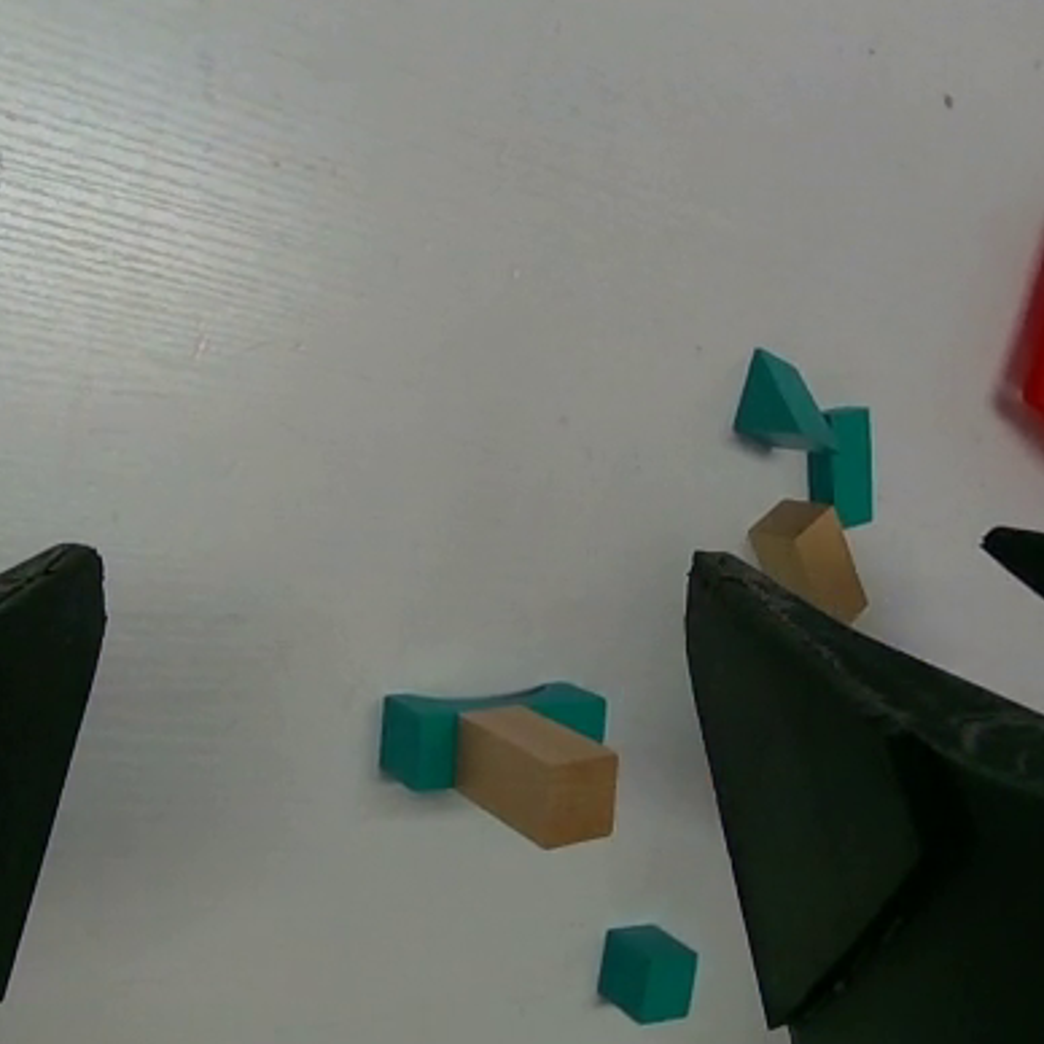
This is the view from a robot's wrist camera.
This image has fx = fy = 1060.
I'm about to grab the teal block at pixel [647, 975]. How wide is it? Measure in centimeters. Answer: 3.5cm
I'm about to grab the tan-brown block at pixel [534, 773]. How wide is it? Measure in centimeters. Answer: 3.2cm
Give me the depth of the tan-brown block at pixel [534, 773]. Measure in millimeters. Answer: 299mm
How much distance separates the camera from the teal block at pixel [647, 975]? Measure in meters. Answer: 0.388m
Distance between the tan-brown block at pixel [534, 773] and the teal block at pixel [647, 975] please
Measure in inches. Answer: 5.7in
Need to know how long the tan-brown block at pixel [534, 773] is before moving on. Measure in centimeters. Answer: 5.3cm
